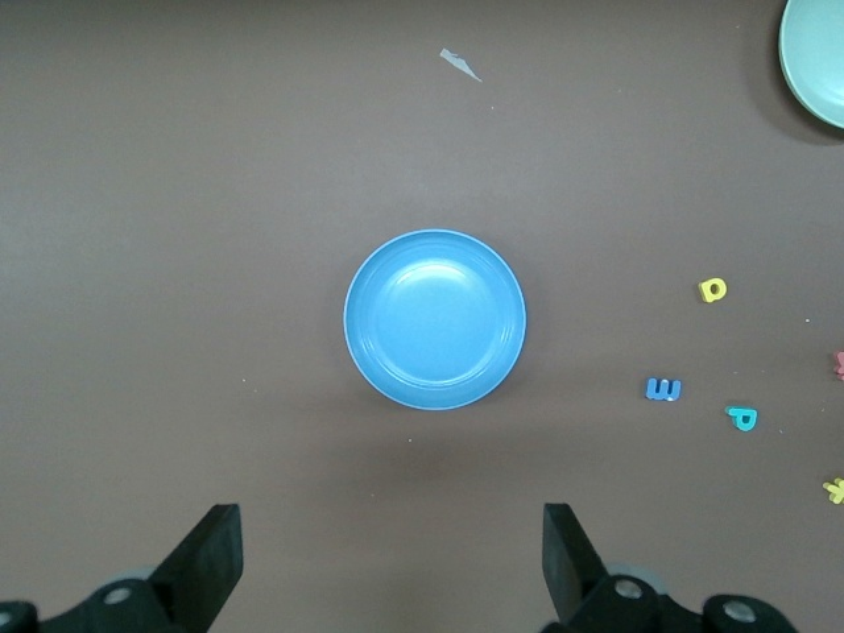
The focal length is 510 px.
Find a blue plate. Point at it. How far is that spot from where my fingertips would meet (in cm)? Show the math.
Where the fingertips would meet: pixel (394, 515), depth ≈ 16.4 cm
Blue plate: pixel (435, 319), depth ≈ 57.4 cm
Ahead = object depth - fingertip depth = 57.4 - 16.4 = 41.0 cm
Right of the fingertips ≈ 2.1 cm
Down from the fingertips ≈ -6.5 cm
Total distance = sqrt(ahead^2 + right^2 + down^2) = sqrt(41.0^2 + 2.1^2 + (-6.5)^2) = 41.6 cm
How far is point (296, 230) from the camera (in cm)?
57.7
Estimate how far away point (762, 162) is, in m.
0.55
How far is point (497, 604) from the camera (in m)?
0.61
